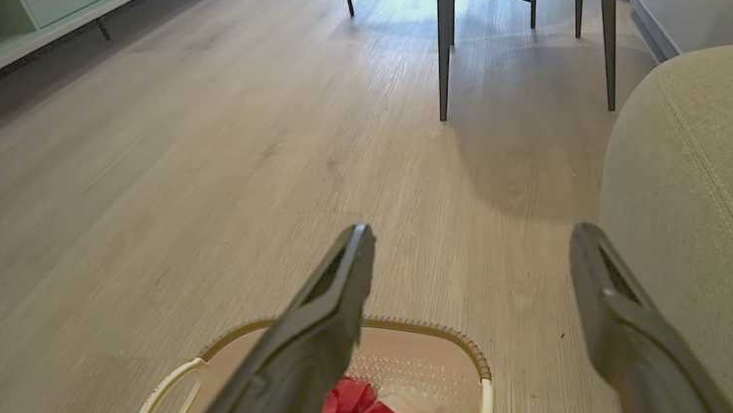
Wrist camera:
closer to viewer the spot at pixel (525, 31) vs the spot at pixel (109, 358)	The spot at pixel (109, 358).
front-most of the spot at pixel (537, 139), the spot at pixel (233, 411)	The spot at pixel (233, 411).
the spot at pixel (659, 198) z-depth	38 cm.
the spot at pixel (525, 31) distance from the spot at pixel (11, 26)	156 cm.
